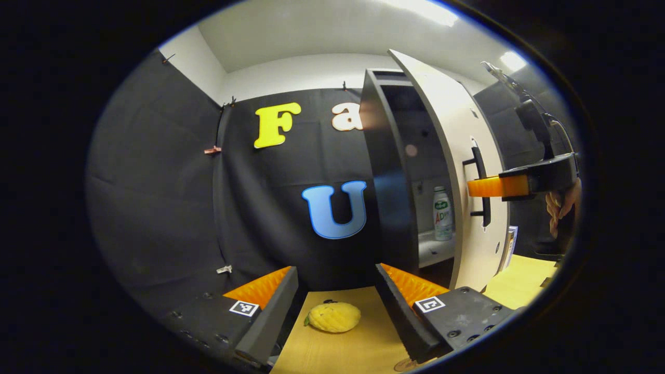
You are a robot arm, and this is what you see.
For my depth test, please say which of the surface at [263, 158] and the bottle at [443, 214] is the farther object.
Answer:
surface at [263, 158]
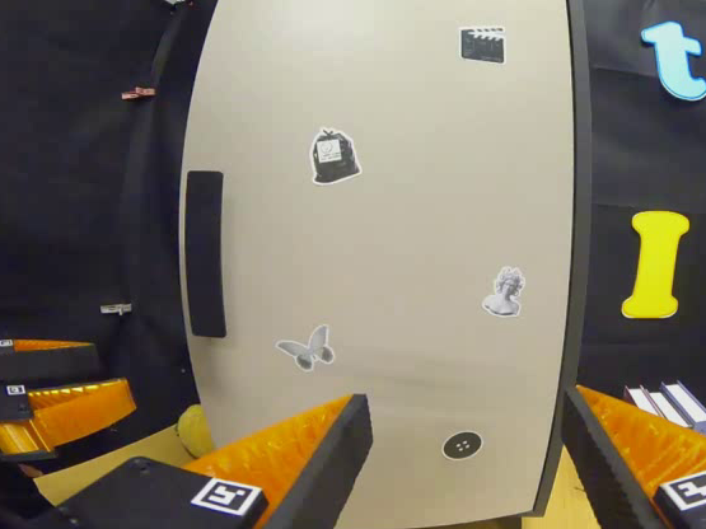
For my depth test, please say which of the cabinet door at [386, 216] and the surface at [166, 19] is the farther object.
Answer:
surface at [166, 19]
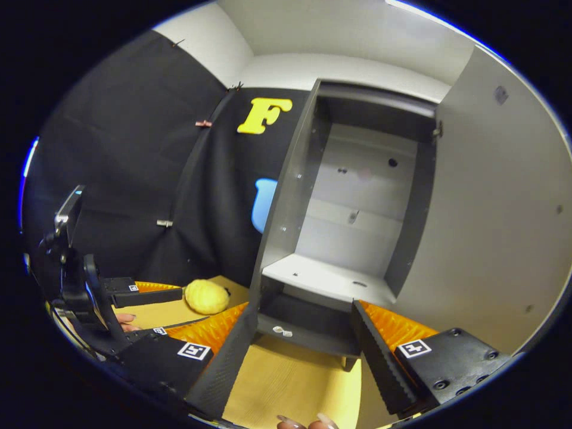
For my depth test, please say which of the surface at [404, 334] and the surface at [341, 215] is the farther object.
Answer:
surface at [341, 215]
